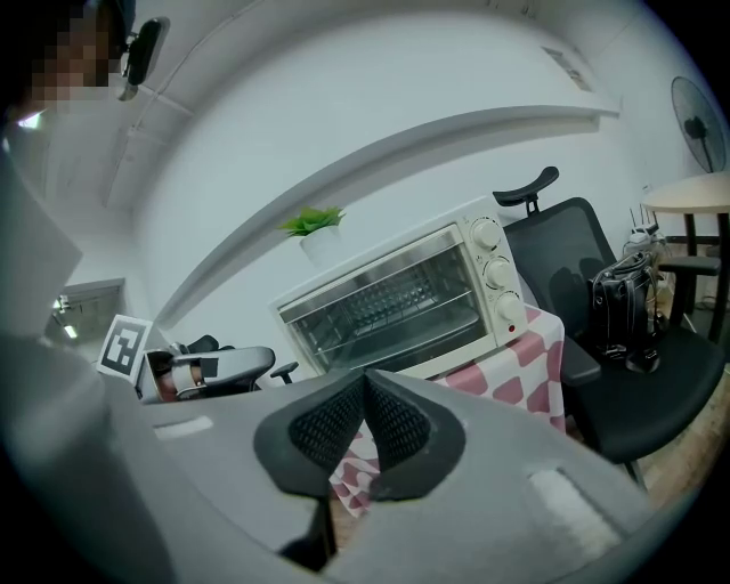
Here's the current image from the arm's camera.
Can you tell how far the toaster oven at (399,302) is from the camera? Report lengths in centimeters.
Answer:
about 50.9 cm
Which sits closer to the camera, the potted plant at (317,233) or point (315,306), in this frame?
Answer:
point (315,306)
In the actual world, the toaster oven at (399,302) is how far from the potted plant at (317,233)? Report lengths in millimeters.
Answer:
about 303 mm
